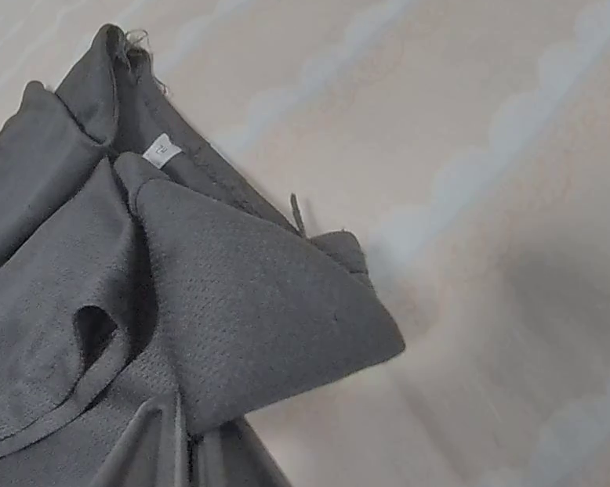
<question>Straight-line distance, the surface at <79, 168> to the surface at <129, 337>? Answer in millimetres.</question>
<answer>81</answer>
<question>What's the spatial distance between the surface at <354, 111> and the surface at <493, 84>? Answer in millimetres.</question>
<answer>52</answer>
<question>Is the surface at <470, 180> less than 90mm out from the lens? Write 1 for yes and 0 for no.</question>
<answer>0</answer>
